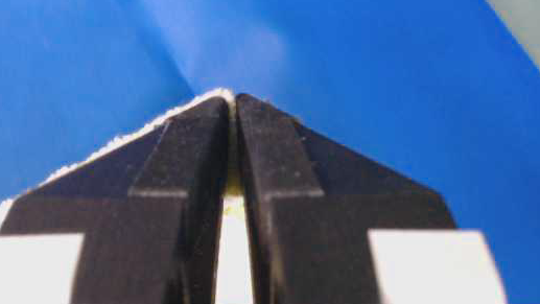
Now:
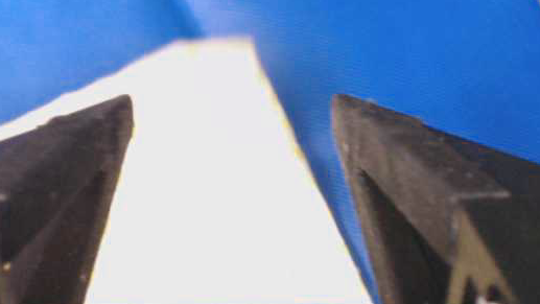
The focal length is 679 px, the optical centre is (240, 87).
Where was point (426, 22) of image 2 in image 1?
out of view
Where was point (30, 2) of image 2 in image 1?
out of view
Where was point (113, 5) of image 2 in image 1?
out of view
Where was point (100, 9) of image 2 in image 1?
out of view
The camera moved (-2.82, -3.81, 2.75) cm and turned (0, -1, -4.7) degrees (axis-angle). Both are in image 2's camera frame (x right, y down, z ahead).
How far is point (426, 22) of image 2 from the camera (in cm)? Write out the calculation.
Match in image 1: out of view, so can't triangulate
Depth by eye ≈ 27.4 cm
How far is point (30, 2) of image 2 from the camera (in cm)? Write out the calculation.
Match in image 1: out of view, so can't triangulate
Depth by eye ≈ 29.2 cm
